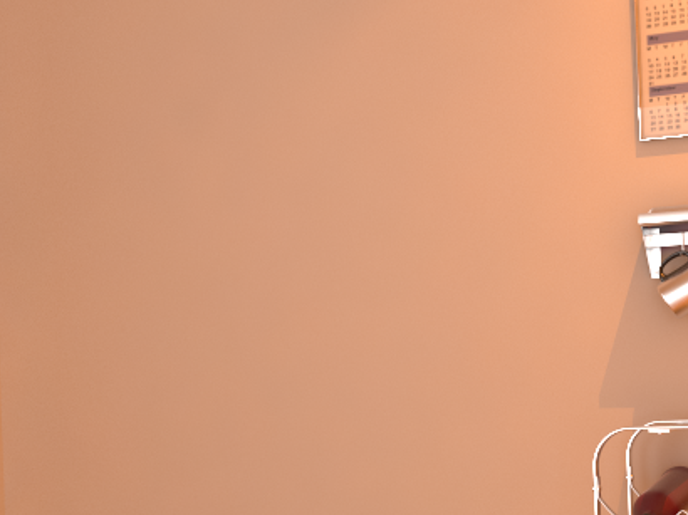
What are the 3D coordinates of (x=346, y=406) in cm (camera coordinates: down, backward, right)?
(28, -273, 0)

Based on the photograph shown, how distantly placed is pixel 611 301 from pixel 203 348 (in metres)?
0.81

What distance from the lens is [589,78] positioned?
101 inches

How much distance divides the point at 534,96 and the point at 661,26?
0.24 meters

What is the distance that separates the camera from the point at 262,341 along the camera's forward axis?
2.81m

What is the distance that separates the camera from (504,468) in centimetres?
260

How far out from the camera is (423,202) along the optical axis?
269 cm

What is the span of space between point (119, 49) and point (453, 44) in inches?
28.0

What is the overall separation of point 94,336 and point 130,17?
0.64 m

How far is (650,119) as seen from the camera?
2.51 metres

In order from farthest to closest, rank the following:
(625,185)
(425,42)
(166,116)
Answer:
1. (166,116)
2. (425,42)
3. (625,185)

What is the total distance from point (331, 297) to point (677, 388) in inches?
25.8

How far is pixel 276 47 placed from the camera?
2.83 m

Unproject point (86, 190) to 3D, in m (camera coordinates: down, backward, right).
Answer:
(-0.13, -3.00, -0.52)

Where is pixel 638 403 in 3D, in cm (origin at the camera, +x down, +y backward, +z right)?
(25, -250, 49)

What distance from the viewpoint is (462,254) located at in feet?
8.69

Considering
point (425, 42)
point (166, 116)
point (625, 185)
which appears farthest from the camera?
point (166, 116)

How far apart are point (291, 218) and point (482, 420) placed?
0.53 metres

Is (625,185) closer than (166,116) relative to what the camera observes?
Yes

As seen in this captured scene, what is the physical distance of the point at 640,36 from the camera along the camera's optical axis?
2530 mm

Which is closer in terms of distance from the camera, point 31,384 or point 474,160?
point 474,160

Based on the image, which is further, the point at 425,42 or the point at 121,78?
the point at 121,78

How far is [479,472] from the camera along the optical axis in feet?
8.58
